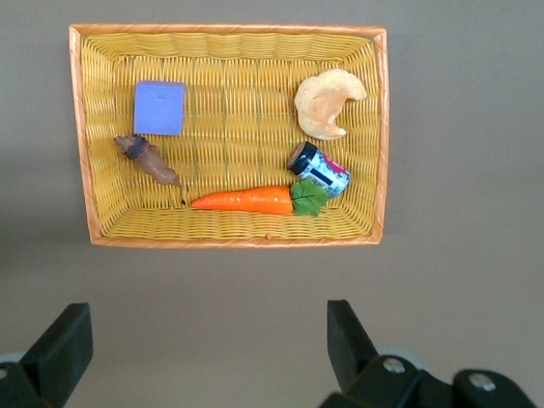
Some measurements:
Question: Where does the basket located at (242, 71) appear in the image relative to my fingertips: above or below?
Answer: The basket located at (242, 71) appears above the fingertips in the image.

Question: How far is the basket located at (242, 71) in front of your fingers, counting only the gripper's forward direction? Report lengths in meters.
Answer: It's 0.403 m.

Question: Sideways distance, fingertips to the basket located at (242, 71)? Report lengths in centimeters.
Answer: Maybe 2.2 cm right.

